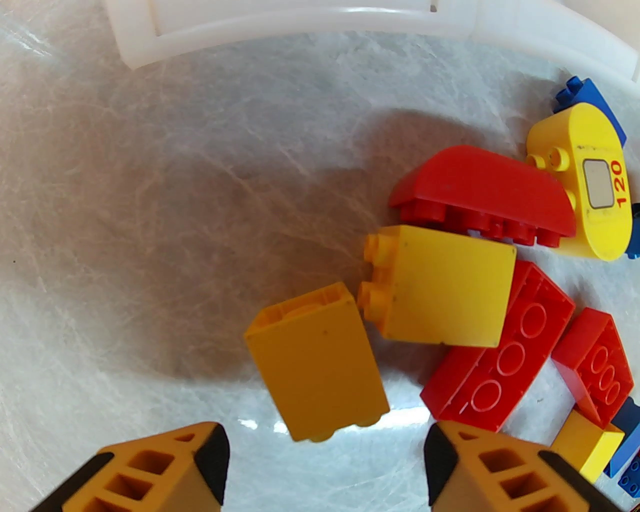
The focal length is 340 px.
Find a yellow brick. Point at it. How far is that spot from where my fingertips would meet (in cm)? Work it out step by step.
Where the fingertips would meet: at (300, 422), depth ≈ 9.2 cm
Yellow brick: at (316, 359), depth ≈ 9.0 cm
Forward = object depth - fingertip depth = 9.0 - 9.2 = -0.2 cm
Right of the fingertips ≈ 0.5 cm
Down from the fingertips ≈ -2.1 cm
Total distance = √(forward² + right² + down²) = √((-0.2)² + 0.5² + (-2.1)²) = 2.2 cm
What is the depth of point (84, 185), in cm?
11.4
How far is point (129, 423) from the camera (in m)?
0.125
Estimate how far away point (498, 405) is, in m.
0.104
